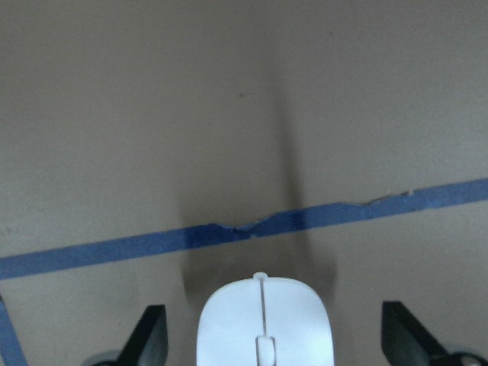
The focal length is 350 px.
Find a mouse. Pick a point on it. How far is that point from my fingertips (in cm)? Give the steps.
Where the fingertips would meet: pixel (271, 310), depth ≈ 16.0 cm
Mouse: pixel (261, 320), depth ≈ 14.2 cm
Forward = object depth − fingertip depth = 14.2 − 16.0 = -1.8 cm
Right of the fingertips ≈ -0.5 cm
Down from the fingertips ≈ -0.3 cm
Distance = √(forward² + right² + down²) = √((-1.8)² + (-0.5)² + (-0.3)²) = 1.9 cm
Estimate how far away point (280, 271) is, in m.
0.159
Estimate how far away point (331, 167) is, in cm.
14.8
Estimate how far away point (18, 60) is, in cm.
13.2
